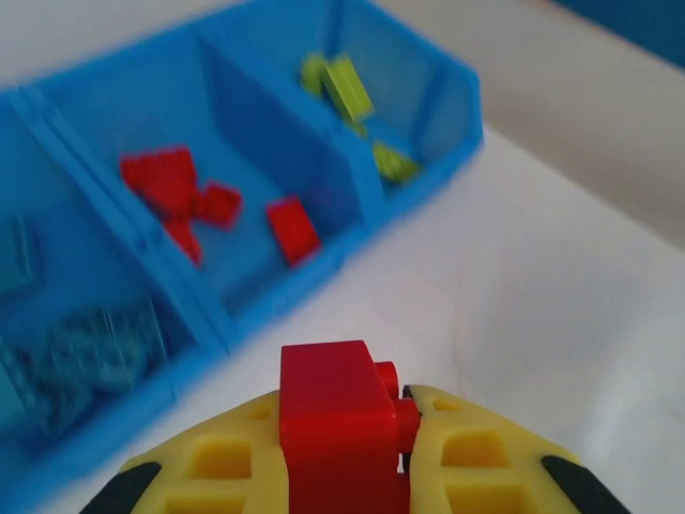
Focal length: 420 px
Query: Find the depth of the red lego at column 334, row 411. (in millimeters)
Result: approximately 67 mm
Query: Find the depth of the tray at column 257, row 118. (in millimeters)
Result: approximately 366 mm
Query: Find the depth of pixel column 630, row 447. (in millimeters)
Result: approximately 338 mm
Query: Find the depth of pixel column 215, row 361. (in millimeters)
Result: approximately 281 mm
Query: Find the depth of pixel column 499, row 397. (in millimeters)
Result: approximately 344 mm
